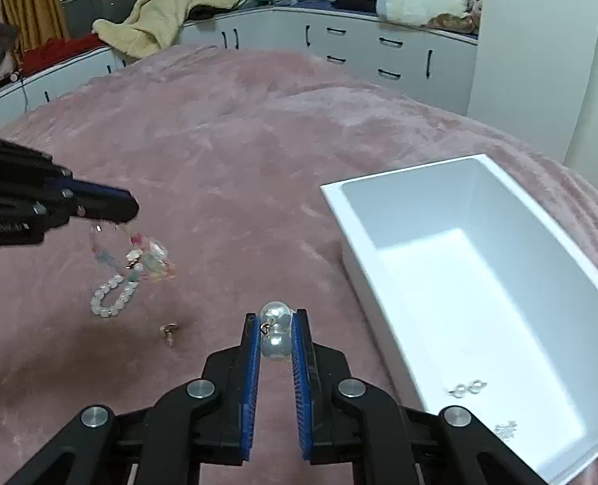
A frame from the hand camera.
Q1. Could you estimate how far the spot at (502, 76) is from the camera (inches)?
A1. 33.2 inches

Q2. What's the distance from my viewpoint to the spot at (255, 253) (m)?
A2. 0.363 meters

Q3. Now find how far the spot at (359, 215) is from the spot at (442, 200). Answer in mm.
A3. 97 millimeters

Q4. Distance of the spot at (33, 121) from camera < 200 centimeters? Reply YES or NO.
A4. YES

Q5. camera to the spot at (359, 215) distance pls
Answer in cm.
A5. 32.7 centimeters

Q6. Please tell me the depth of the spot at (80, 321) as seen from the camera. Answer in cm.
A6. 30.1 centimeters

